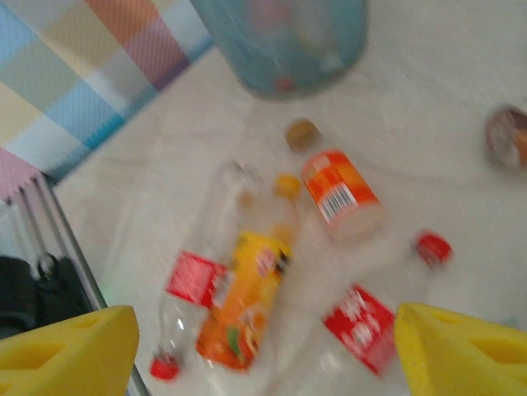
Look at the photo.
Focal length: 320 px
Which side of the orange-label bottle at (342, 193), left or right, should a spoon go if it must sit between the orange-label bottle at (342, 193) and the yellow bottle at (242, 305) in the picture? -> Left
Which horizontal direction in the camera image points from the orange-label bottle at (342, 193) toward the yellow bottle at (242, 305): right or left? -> Left
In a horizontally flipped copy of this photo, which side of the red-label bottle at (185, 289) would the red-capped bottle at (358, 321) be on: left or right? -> Left
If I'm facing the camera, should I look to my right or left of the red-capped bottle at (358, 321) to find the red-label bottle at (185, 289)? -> Right
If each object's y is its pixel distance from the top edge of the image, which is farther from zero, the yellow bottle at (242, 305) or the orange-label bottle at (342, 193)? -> The yellow bottle
